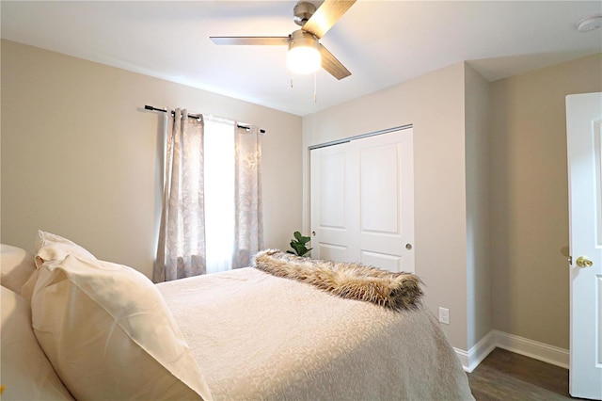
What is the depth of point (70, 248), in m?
0.97
